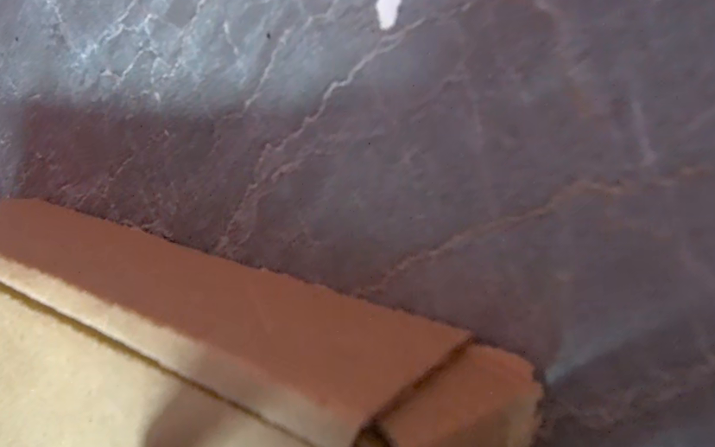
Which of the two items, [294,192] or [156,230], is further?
[156,230]

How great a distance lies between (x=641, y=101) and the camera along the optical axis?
9.1cm

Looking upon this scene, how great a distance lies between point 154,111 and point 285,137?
1.69 inches

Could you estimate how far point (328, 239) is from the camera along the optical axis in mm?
123

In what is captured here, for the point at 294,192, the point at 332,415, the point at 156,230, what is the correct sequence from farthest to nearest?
the point at 156,230 → the point at 294,192 → the point at 332,415

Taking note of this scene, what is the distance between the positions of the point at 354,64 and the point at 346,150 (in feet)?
0.053

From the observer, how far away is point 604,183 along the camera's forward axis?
0.311ft

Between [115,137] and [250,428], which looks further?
[115,137]

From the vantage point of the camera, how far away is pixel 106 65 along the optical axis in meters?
0.153

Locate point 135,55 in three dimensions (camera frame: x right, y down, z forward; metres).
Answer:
(-0.059, -0.041, 0.146)

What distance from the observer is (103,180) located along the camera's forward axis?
15.8 centimetres

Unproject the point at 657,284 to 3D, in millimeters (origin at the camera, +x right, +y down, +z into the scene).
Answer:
(45, 8, 93)

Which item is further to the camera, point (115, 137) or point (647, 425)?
point (115, 137)

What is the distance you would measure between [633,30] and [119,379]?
0.095 meters

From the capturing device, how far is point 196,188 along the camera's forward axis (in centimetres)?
14.0

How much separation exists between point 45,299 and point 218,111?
0.054m

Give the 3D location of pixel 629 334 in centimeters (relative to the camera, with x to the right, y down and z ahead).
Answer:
(4.2, 1.6, 9.6)

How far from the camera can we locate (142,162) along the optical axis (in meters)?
0.149

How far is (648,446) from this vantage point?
0.318 feet

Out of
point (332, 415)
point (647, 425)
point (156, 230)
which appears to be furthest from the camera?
point (156, 230)

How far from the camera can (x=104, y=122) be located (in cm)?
15.6

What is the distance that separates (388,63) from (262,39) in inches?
1.25
